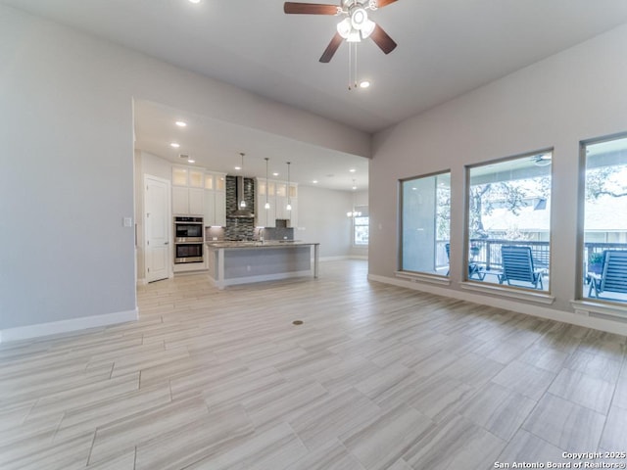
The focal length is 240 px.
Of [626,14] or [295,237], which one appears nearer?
[626,14]

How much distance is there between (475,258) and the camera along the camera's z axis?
14.4 ft

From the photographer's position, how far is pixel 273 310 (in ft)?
12.3

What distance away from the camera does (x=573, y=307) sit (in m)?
3.21

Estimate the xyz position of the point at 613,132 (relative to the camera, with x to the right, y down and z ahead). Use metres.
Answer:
(3.66, -1.25, 2.95)

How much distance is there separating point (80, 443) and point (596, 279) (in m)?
5.45

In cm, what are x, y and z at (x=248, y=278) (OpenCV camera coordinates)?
(-158, 105, 586)

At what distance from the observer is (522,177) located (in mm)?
3883

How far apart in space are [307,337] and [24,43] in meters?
4.62

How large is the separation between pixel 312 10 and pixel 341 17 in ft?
2.84

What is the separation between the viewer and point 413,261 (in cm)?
549

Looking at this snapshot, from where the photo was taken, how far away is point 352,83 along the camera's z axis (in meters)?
3.93

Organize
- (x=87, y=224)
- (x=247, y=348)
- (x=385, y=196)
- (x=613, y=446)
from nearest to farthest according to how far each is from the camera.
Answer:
(x=613, y=446) < (x=247, y=348) < (x=87, y=224) < (x=385, y=196)

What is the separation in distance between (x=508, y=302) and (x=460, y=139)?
2870mm

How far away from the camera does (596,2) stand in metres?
2.57

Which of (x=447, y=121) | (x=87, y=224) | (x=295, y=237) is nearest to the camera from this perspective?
(x=87, y=224)

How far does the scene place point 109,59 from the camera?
3.12 m

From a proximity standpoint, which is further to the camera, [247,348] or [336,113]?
[336,113]

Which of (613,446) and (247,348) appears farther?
(247,348)

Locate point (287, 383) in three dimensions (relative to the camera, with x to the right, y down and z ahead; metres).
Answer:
(-0.21, 1.21, 1.97)

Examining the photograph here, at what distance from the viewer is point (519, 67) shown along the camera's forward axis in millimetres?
3578

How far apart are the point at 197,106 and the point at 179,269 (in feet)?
15.7

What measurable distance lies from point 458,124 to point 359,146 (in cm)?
212
